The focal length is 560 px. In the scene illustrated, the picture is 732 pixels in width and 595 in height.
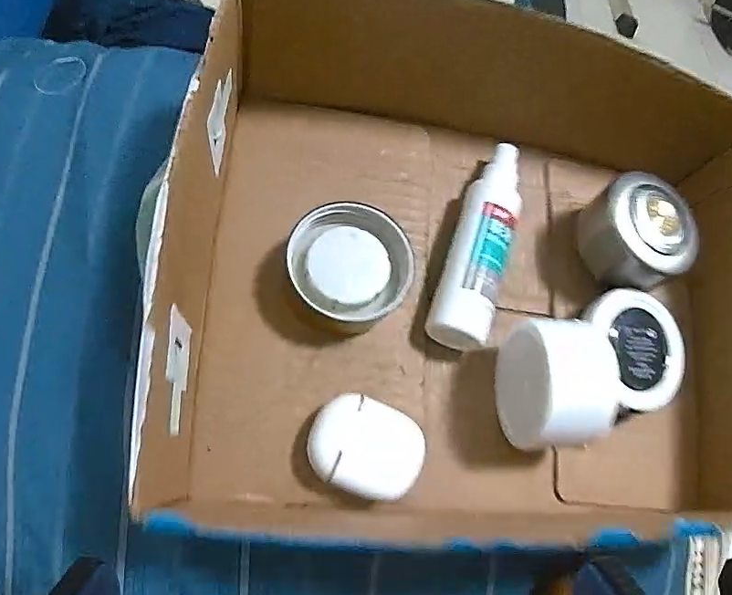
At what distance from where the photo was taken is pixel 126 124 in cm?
31.0

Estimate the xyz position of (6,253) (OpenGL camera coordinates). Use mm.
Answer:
(-201, 33, -270)

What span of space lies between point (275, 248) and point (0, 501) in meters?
0.20

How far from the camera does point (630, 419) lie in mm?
317

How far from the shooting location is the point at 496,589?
27.2 centimetres

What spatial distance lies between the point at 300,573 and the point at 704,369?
0.29 meters

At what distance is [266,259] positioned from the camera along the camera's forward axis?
0.30 metres

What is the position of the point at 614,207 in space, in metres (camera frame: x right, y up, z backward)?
(0.141, 0.056, -0.297)

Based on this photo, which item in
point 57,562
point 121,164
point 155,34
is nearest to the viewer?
point 57,562

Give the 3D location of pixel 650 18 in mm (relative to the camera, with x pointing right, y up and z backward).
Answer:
(1017, 1056, -1671)

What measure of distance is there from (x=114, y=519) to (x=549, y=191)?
32.7cm

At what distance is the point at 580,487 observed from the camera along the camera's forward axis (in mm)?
296

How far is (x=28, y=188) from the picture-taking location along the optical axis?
0.28 metres

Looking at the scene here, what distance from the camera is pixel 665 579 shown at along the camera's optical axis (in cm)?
29.1

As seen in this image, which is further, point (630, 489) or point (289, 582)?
point (630, 489)

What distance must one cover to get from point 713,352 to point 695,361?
0.056ft

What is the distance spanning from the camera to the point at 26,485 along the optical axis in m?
0.24

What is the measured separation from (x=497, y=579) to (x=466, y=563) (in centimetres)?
2.2

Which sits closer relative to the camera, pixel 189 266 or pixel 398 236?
pixel 189 266

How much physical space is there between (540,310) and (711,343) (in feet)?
0.43

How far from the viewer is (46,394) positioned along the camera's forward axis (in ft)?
0.84

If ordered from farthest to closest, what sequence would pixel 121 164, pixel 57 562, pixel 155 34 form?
pixel 155 34
pixel 121 164
pixel 57 562

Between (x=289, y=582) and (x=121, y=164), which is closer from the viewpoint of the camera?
(x=289, y=582)
